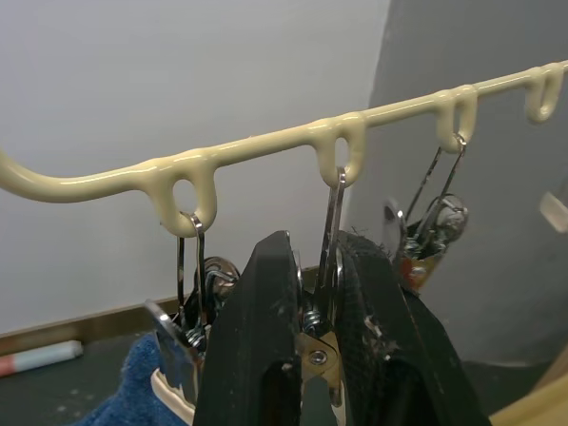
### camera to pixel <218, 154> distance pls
Around 9.3 centimeters

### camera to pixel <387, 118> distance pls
Around 11.4 centimeters

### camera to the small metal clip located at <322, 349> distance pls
Around 9.6 centimeters

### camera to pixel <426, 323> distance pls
Around 6.7 centimeters

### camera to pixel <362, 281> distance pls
Around 7.4 centimeters

